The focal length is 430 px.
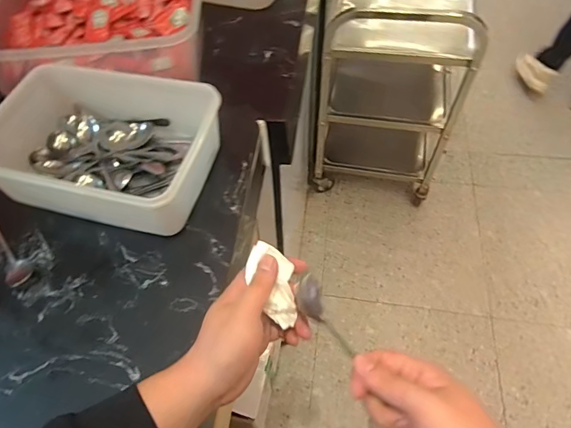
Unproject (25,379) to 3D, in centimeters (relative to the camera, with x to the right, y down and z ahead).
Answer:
(-27.9, 17.8, 43.2)

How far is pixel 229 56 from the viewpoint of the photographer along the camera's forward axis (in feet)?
2.46

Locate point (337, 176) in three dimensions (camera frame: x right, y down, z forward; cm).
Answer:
(24.0, -18.3, 210.6)

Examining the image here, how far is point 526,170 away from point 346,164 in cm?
84.8

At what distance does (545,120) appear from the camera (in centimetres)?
233.3

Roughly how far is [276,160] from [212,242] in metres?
0.28

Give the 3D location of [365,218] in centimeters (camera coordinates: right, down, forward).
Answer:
(35.7, 2.1, 200.1)

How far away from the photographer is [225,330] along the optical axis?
1.239 feet

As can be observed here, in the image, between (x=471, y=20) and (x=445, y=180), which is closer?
(x=471, y=20)

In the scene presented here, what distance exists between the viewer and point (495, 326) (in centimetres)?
169.2

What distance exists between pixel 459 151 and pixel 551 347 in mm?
976

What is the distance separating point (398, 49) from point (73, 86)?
44.71 inches

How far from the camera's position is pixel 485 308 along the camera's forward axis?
1726mm

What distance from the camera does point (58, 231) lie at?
1.781ft

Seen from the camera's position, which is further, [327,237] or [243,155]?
[327,237]

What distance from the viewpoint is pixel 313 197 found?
205.3cm

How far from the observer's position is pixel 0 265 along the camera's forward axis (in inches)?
20.08

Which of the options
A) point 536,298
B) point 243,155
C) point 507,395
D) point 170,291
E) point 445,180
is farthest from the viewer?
point 445,180

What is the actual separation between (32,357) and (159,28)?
508mm

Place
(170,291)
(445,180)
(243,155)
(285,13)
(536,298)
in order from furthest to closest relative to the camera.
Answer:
(445,180)
(536,298)
(285,13)
(243,155)
(170,291)

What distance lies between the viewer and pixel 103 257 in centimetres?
51.2

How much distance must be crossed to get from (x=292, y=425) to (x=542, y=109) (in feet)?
6.69

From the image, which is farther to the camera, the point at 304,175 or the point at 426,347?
the point at 304,175
